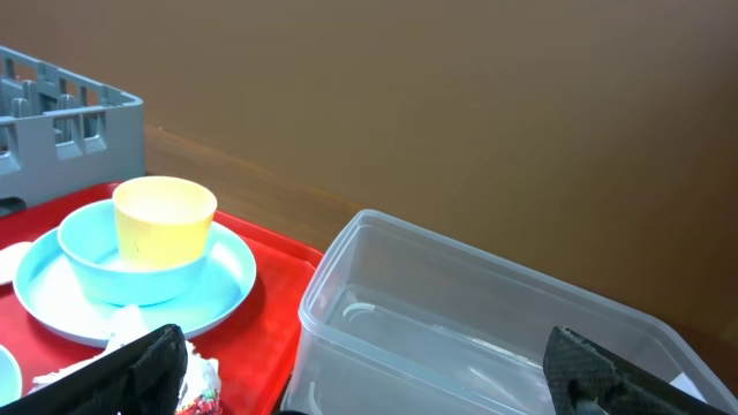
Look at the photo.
Query: Please provide the x, y, z coordinates, in meters, of the cup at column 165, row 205 in a frame centered at the closed fingertips of the gripper and aligned with the camera (x right, y down, z forward).
Result: [-0.164, -0.035, 0.211]
